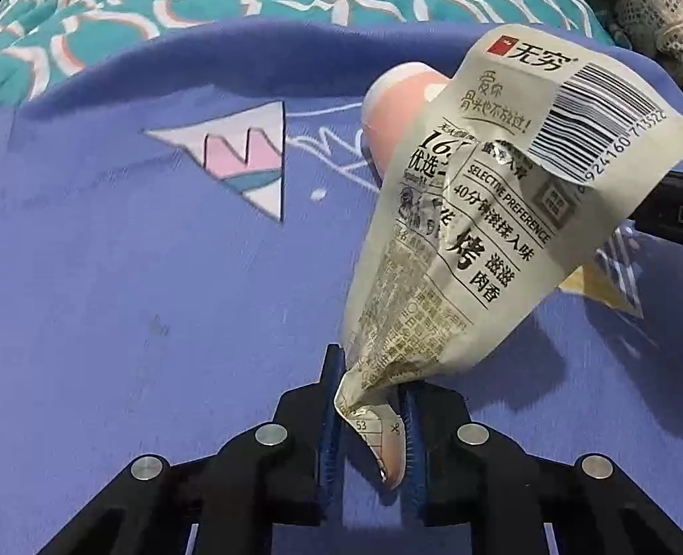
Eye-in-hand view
Prompt: Depth reading at the point at (146, 441) (mm)? Reply in plain English.
Response: It's 118 mm away.

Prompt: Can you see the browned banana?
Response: no

